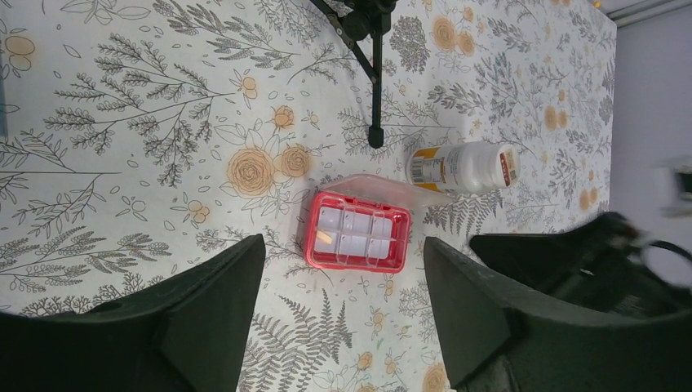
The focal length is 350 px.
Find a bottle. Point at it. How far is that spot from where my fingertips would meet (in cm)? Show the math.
Where the fingertips would meet: at (342, 244), depth: about 14.9 cm
Bottle: at (474, 167), depth: about 31.1 cm
Forward = object depth - fingertip depth = 31.1 - 14.9 = 16.2 cm
Right of the fingertips: about 11.5 cm
Down from the fingertips: about -4.8 cm
Distance = sqrt(forward^2 + right^2 + down^2) = sqrt(16.2^2 + 11.5^2 + (-4.8)^2) = 20.4 cm
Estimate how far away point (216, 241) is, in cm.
27.3
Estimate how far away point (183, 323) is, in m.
0.08
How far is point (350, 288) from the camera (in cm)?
34.5
